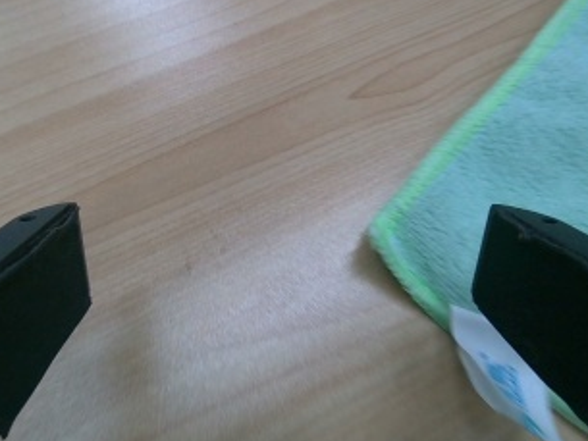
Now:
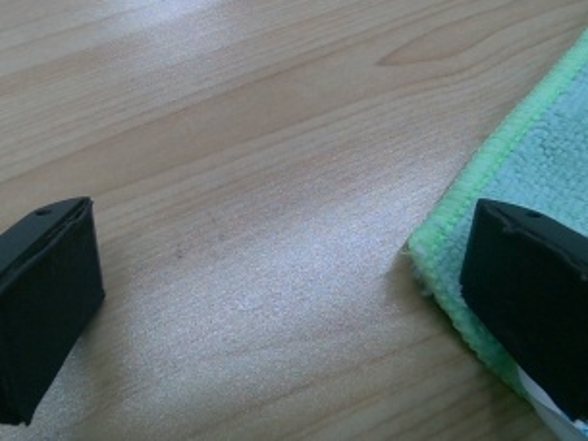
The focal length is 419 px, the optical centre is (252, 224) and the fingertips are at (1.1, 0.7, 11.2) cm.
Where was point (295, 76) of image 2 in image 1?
[280, 111]
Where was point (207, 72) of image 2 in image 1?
[205, 110]
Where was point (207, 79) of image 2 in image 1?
[205, 117]
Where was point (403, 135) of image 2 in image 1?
[373, 158]
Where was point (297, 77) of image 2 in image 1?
[282, 112]
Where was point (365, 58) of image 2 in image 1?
[339, 93]
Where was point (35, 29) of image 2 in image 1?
[57, 80]
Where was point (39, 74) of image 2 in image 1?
[63, 118]
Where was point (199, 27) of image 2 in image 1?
[196, 72]
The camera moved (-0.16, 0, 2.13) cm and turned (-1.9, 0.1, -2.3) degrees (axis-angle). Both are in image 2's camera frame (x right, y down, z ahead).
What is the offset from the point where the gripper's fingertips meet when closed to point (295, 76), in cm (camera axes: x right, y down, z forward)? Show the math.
Match in image 1: (280, 111)
Lens distortion: small
Without the rotation = (280, 111) rotated by (1.9, -0.1, 2.3) degrees = (284, 97)
Disparity in y = 97 − 76 = 21 px
Pixels from centre = 97 − 224 = -127 px
Depth = (focal length × move down − pixels from centre × move ahead) ÷ disparity = (419 × 0 − (-127) × 2.13) ÷ 21 = (0 − (-270.51)) ÷ 21 = 270.51 ÷ 21 = 12.9 cm
Right of the camera = (x − centre x) × depth ÷ focal length = (295 − 252) × 12.9 ÷ 419 = 1.3 cm
Down from the camera = (y − centre y) × depth ÷ focal length = (76 − 224) × 12.9 ÷ 419 = -4.6 cm
From the fingertips = (right, down, depth) − fingertips = (1.3, -4.6, 12.9) − (1.1, 0.7, 11.2) = (0.2, -5.3, 1.7) cm
If I closed now, would that point be between the fingertips? no
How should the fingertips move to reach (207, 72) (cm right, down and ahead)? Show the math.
Match in image 1: (205, 110)
Lens distortion: small
Without the rotation = (205, 110) rotated by (1.9, -0.1, 2.3) degrees = (209, 93)
Disparity in y = 93 − 72 = 21 px
Pixels from centre = 93 − 224 = -131 px
Depth = (focal length × move down − pixels from centre × move ahead) ÷ disparity = (419 × 0 − (-131) × 2.13) ÷ 21 = (0 − (-279.03)) ÷ 21 = 279.03 ÷ 21 = 13.3 cm
Right of the camera = (x − centre x) × depth ÷ focal length = (207 − 252) × 13.3 ÷ 419 = -1.4 cm
Down from the camera = (y − centre y) × depth ÷ focal length = (72 − 224) × 13.3 ÷ 419 = -4.8 cm
From the fingertips = (right, down, depth) − fingertips = (-1.4, -4.8, 13.3) − (1.1, 0.7, 11.2) = (-2.5, -5.5, 2.1) cm
If I closed now, would that point be between the fingertips? no
